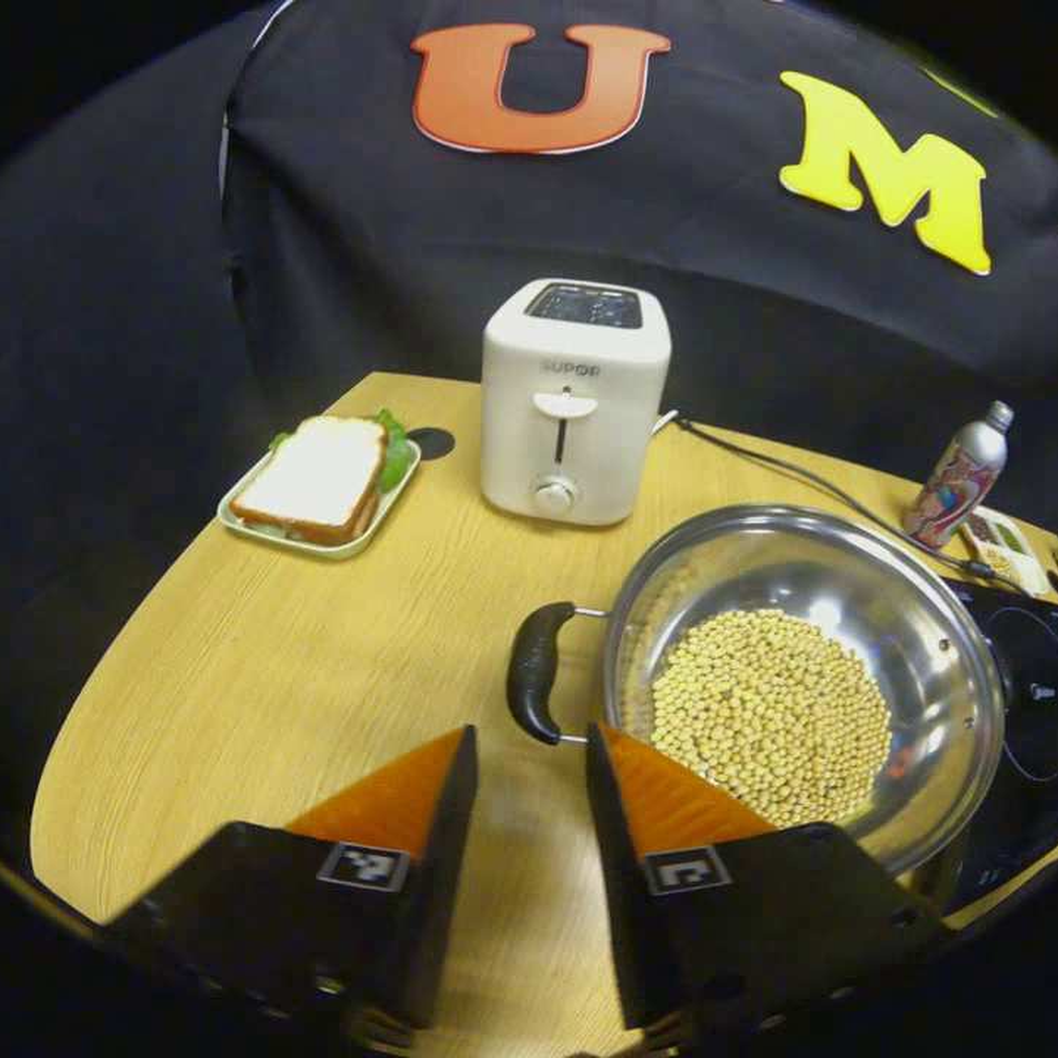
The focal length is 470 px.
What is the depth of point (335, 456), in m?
0.34
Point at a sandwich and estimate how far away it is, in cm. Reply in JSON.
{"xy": [338, 460], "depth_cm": 33.7}
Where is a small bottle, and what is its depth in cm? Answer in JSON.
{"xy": [933, 509], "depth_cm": 36.4}
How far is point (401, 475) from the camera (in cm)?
36.8
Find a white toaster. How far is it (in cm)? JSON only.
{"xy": [573, 372], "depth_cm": 26.6}
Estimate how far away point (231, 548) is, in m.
0.31
